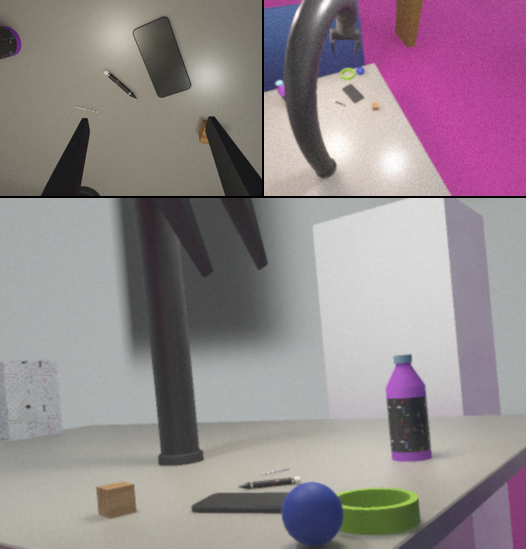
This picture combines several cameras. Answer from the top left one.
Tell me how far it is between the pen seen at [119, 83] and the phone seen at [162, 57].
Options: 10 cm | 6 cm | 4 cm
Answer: 10 cm
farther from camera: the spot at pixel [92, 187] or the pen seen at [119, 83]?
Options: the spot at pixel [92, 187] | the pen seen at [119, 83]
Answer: the spot at pixel [92, 187]
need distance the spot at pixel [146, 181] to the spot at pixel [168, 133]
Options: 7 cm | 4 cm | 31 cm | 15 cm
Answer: 15 cm
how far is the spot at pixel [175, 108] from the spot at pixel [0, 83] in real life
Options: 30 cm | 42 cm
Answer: 42 cm
